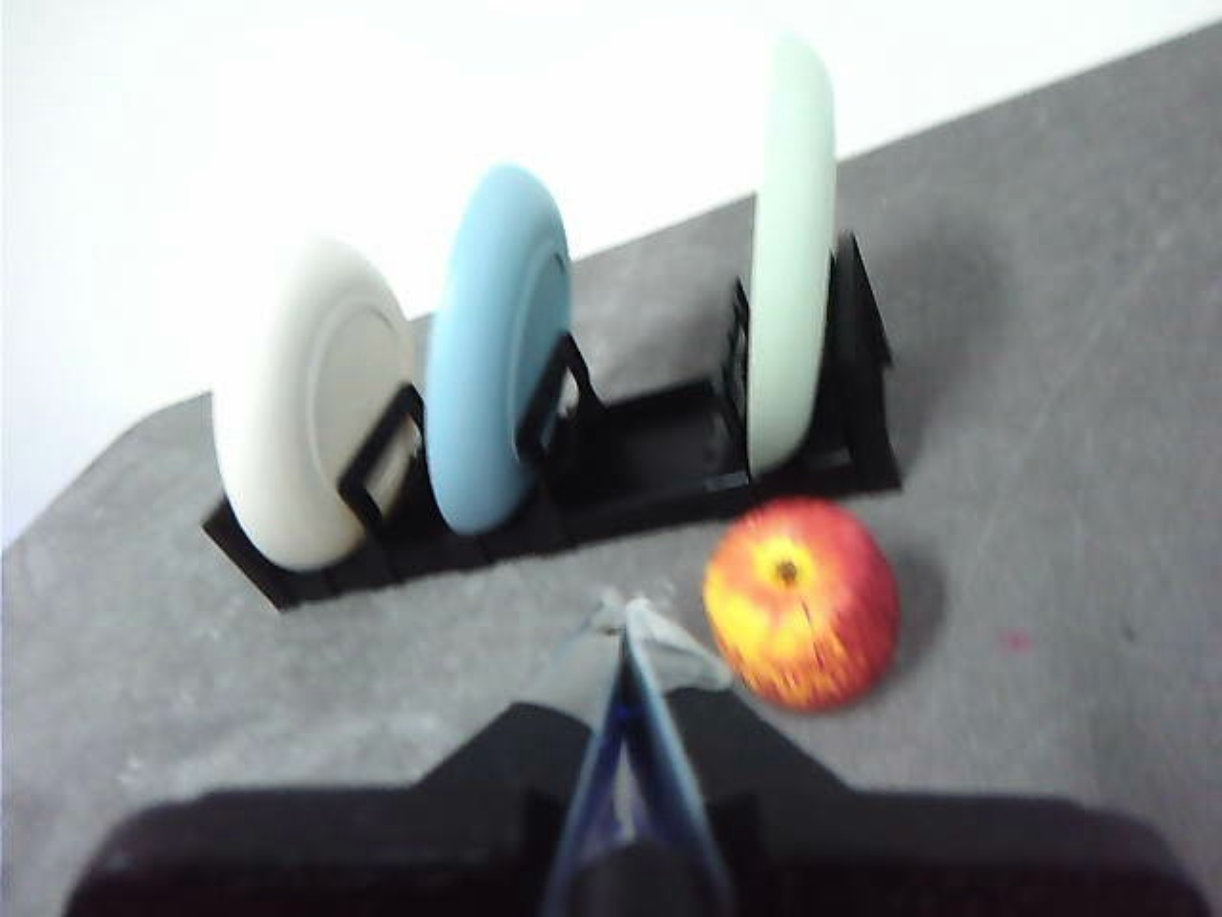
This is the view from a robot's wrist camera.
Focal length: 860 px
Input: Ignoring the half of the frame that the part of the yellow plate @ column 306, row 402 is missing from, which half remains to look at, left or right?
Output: Left
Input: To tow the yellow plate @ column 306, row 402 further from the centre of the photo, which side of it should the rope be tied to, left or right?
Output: Left
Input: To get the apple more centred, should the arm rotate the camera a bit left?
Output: No
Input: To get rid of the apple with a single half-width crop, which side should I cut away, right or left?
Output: Right
